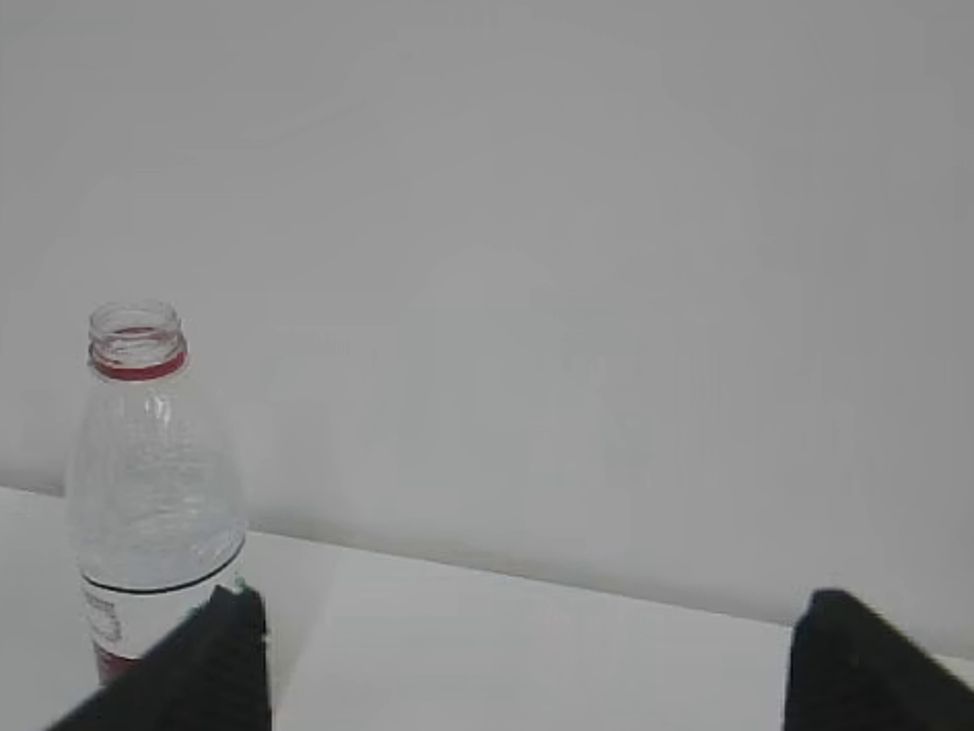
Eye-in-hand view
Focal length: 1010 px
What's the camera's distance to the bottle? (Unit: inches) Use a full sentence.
The scene depth at the bottle is 14.7 in.
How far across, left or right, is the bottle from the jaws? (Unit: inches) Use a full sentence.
The off-center distance of the bottle from the gripper centerline is 5.2 in to the left.
